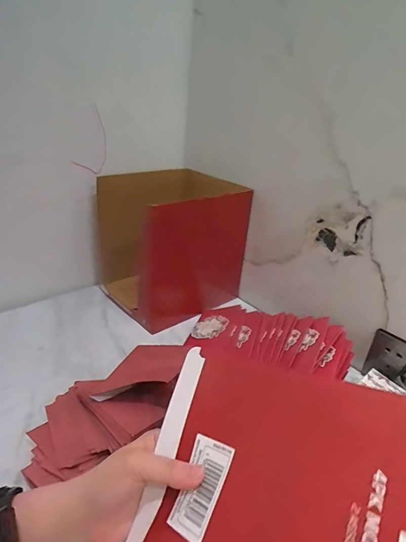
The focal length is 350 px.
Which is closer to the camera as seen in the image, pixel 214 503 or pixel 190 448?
pixel 214 503

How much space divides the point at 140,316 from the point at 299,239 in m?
0.329

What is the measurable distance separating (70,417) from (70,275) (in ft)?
1.069

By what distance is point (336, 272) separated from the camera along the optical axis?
587 millimetres

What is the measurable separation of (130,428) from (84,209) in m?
0.491

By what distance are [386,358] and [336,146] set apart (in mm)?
337

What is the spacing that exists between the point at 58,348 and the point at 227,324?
285 mm

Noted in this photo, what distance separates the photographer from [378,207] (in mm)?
507

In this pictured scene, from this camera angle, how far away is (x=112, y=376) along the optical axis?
45.0 cm

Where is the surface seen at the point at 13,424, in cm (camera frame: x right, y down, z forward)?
(-24.5, 19.8, 45.1)

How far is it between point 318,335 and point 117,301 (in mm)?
396

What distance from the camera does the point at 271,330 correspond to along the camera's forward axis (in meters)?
0.594

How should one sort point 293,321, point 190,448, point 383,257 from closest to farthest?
1. point 190,448
2. point 383,257
3. point 293,321

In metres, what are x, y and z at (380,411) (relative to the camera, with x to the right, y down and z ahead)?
(0.120, 0.095, 0.236)

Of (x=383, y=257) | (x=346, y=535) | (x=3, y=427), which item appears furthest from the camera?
(x=383, y=257)

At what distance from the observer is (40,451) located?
38.1cm

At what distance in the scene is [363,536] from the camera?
0.658ft

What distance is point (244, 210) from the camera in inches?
26.78

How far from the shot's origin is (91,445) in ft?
1.231

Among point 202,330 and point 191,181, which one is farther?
point 191,181

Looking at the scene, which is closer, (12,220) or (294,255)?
(12,220)

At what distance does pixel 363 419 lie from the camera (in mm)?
241

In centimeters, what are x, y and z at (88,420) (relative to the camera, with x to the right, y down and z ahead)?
(-12.9, 16.7, 39.1)
